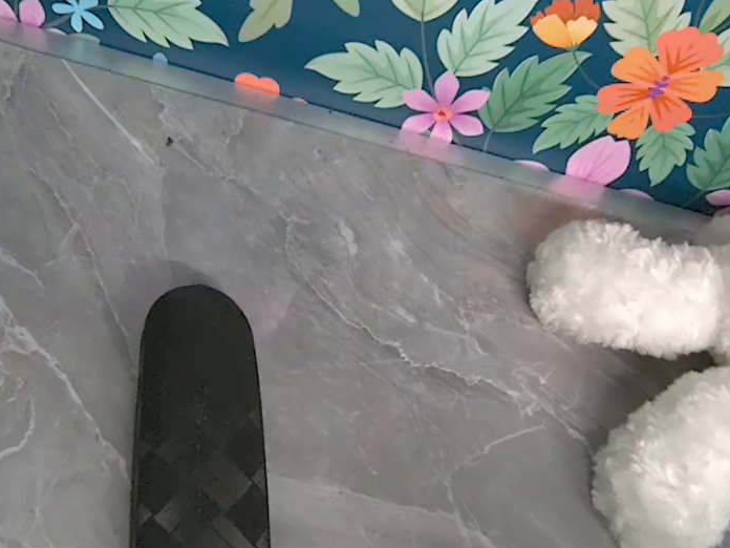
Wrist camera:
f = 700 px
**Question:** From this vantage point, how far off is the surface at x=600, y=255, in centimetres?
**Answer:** 41.4cm

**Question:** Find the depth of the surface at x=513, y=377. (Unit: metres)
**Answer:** 0.422m

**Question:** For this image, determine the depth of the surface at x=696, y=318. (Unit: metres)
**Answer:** 0.407m

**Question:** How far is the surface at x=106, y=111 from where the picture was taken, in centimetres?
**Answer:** 43.1cm

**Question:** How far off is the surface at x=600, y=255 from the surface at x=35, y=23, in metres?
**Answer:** 0.378m

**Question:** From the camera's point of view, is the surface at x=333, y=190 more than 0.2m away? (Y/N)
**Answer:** Y

